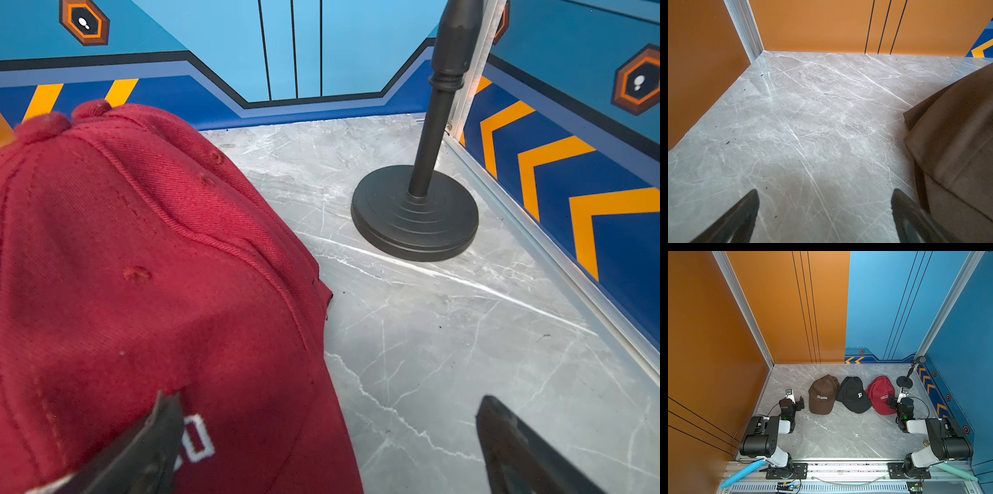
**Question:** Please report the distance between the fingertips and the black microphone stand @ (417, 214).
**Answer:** 19.4 centimeters

